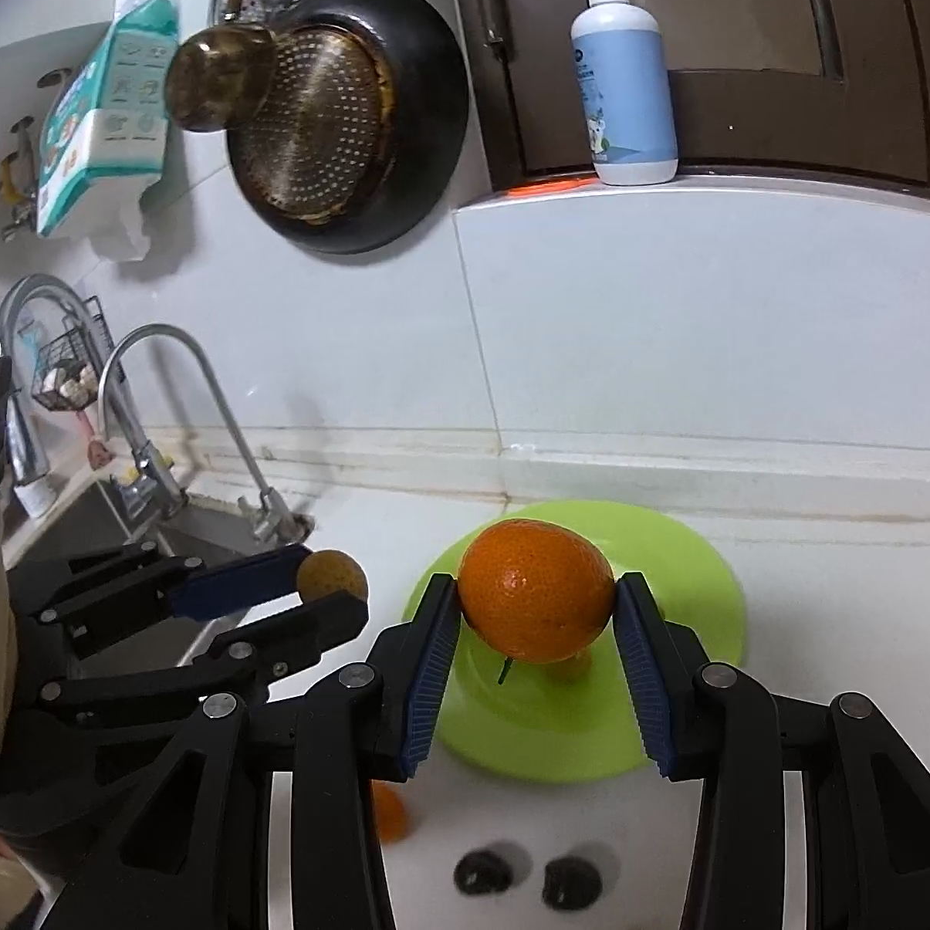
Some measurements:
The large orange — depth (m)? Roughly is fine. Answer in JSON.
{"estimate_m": 0.10}
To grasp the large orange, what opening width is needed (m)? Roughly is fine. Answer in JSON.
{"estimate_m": 0.04}
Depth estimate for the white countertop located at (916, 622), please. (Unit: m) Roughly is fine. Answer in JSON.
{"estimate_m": 0.23}
